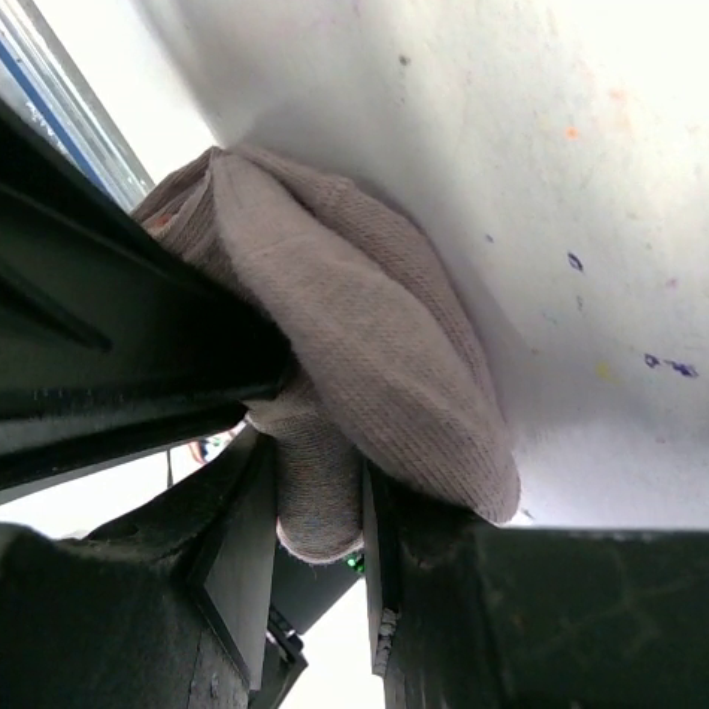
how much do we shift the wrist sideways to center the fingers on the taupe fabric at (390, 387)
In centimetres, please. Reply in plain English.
The lateral offset of the taupe fabric at (390, 387) from the gripper fingertips is 1.2 centimetres right.

